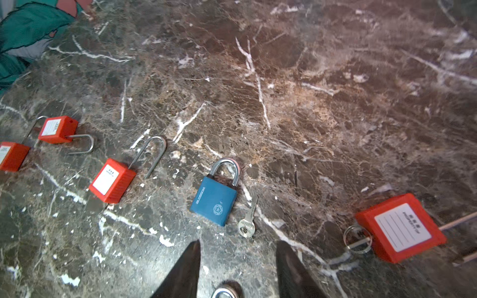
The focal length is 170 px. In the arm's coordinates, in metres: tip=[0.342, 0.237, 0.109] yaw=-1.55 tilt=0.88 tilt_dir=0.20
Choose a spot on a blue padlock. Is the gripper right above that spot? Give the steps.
Blue padlock: at (216, 196)
Where the gripper would land: (253, 238)
Offset right in the image ~ -0.037 m
Offset up in the image ~ 0.042 m
Image right, in the arm's axes = (cos(yaw), sin(yaw)) = (cos(-1.55), sin(-1.55)) = (0.021, -1.000)
Image up, in the arm's axes = (-sin(yaw), cos(yaw)) = (1.000, 0.021)
Move = offset right * image right + offset up * image up = -0.037 * (0.021, -1.000) + 0.042 * (1.000, 0.021) = (0.041, 0.038) m
Target = tip + move = (0.342, 0.237) + (0.041, 0.038) = (0.383, 0.275) m
Length of the move = sqrt(0.041**2 + 0.038**2) = 0.056 m
Lined up (within 0.02 m)? 0.056 >= 0.02, so no
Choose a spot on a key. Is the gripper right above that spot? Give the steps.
Key: at (246, 224)
Where the gripper would land: (253, 238)
Offset right in the image ~ -0.007 m
Offset up in the image ~ 0.014 m
Image right, in the arm's axes = (cos(yaw), sin(yaw)) = (cos(-1.55), sin(-1.55)) = (0.021, -1.000)
Image up, in the arm's axes = (-sin(yaw), cos(yaw)) = (1.000, 0.021)
Move = offset right * image right + offset up * image up = -0.007 * (0.021, -1.000) + 0.014 * (1.000, 0.021) = (0.014, 0.007) m
Target = tip + move = (0.342, 0.237) + (0.014, 0.007) = (0.356, 0.244) m
Length of the move = sqrt(0.014**2 + 0.007**2) = 0.016 m
Lined up (within 0.02 m)? 0.016 < 0.02, so yes
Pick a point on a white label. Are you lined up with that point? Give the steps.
White label: at (401, 226)
Where the gripper would land: (253, 238)
Offset right in the image ~ 0.128 m
Offset up in the image ~ 0.011 m
Image right, in the arm's axes = (cos(yaw), sin(yaw)) = (cos(-1.55), sin(-1.55)) = (0.021, -1.000)
Image up, in the arm's axes = (-sin(yaw), cos(yaw)) = (1.000, 0.021)
Move = offset right * image right + offset up * image up = 0.128 * (0.021, -1.000) + 0.011 * (1.000, 0.021) = (0.014, -0.128) m
Target = tip + move = (0.342, 0.237) + (0.014, -0.128) = (0.356, 0.109) m
Length of the move = sqrt(0.014**2 + (-0.128)**2) = 0.129 m
Lined up (within 0.02 m)? 0.129 >= 0.02, so no
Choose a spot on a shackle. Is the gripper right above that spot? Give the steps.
Shackle: at (226, 159)
Where the gripper would land: (253, 238)
Offset right in the image ~ -0.028 m
Offset up in the image ~ 0.083 m
Image right, in the arm's axes = (cos(yaw), sin(yaw)) = (cos(-1.55), sin(-1.55)) = (0.021, -1.000)
Image up, in the arm's axes = (-sin(yaw), cos(yaw)) = (1.000, 0.021)
Move = offset right * image right + offset up * image up = -0.028 * (0.021, -1.000) + 0.083 * (1.000, 0.021) = (0.082, 0.030) m
Target = tip + move = (0.342, 0.237) + (0.082, 0.030) = (0.424, 0.267) m
Length of the move = sqrt(0.082**2 + 0.030**2) = 0.087 m
Lined up (within 0.02 m)? 0.087 >= 0.02, so no
